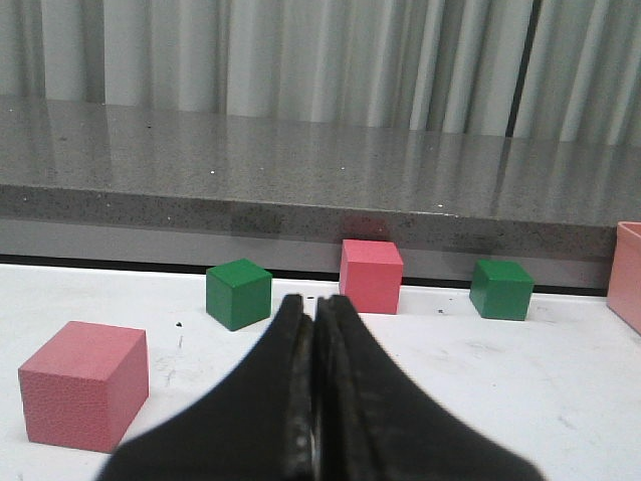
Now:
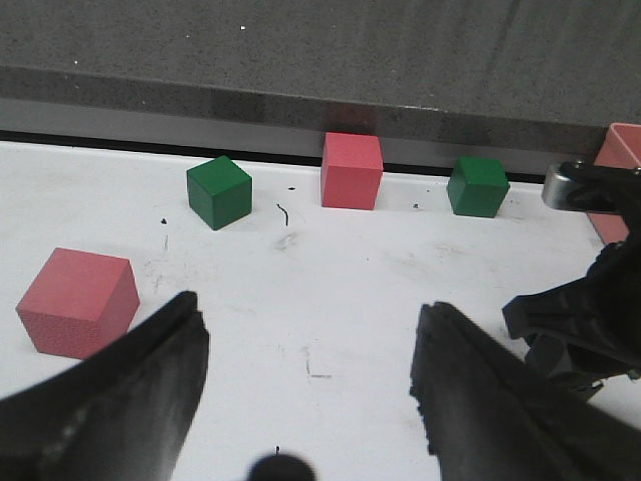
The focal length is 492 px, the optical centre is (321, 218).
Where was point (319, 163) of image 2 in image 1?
[336, 275]
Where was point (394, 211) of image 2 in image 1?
[418, 315]
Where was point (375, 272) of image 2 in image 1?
[407, 366]
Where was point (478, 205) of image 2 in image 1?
[505, 307]
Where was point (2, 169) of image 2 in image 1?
[19, 285]
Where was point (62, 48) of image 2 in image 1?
[98, 177]
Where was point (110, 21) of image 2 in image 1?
[143, 163]
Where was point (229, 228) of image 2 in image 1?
[247, 330]
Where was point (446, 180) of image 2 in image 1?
[467, 291]
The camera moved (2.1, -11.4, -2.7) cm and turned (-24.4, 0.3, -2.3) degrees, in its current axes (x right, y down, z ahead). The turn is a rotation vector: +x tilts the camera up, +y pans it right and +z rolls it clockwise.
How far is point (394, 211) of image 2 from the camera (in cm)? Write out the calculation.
In image 1: (418, 315)
Lens distortion: small
Without the rotation = (418, 315) rotated by (24.4, -0.3, 2.3) degrees = (416, 106)
Shift in y = 106 − 211 = -105 px
Pixels from centre = 106 − 218 = -112 px
Depth = (focal length × move down − pixels from centre × move ahead) ÷ shift = (492 × (-11.4) − (-112) × (-2.7)) ÷ (-105) = (-5608.8 − 302.4) ÷ (-105) = -5911.2 ÷ (-105) = 56.3 cm
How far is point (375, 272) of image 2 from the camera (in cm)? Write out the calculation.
In image 1: (407, 366)
Lens distortion: small
Without the rotation = (407, 366) rotated by (24.4, -0.3, 2.3) degrees = (400, 155)
Shift in y = 155 − 272 = -117 px
Pixels from centre = 155 − 218 = -63 px
Depth = (focal length × move down − pixels from centre × move ahead) ÷ shift = (492 × (-11.4) − (-63) × (-2.7)) ÷ (-117) = (-5608.8 − 170.1) ÷ (-117) = -5778.9 ÷ (-117) = 49.4 cm
